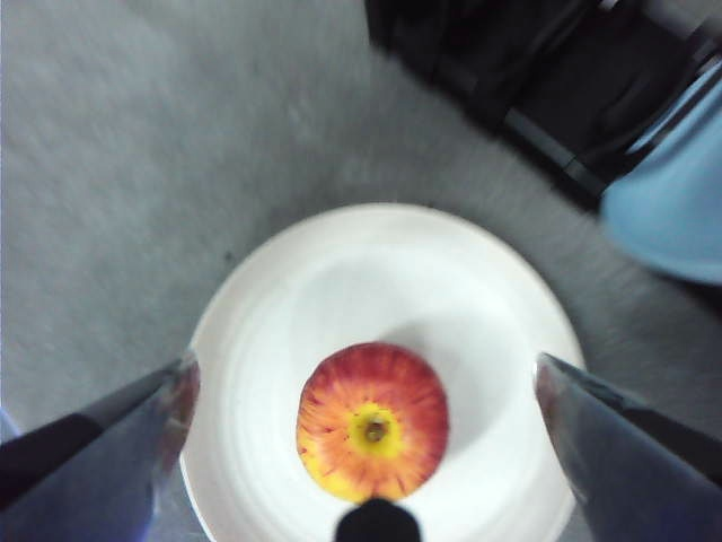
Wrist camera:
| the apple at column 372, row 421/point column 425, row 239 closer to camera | the apple at column 372, row 421 |
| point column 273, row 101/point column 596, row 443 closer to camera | point column 596, row 443 |
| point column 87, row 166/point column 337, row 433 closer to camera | point column 337, row 433 |
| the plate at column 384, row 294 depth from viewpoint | 11.0 inches |
